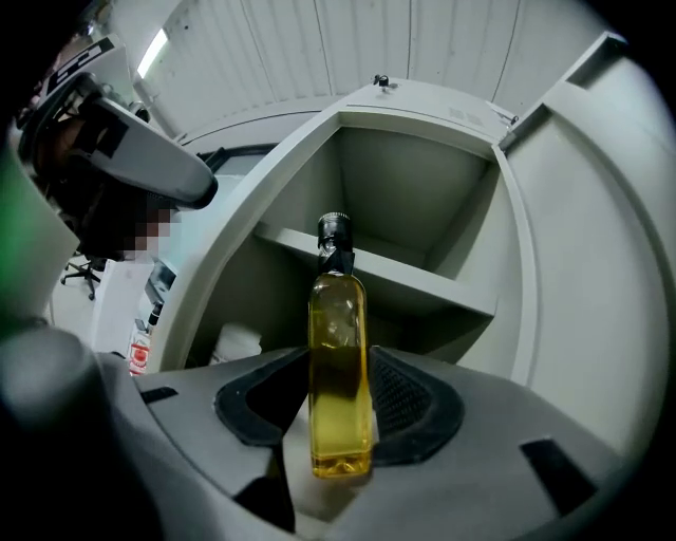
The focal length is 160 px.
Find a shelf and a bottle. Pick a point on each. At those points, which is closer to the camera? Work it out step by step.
Shelf: pixel (423, 282), depth: about 14.0 cm
Bottle: pixel (339, 370), depth: about 8.7 cm
Comparison: 8.7 < 14.0
Answer: bottle
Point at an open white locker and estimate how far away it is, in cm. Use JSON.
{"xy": [417, 201], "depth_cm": 33.3}
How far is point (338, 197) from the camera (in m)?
0.39
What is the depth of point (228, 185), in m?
1.50
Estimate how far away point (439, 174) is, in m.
0.25
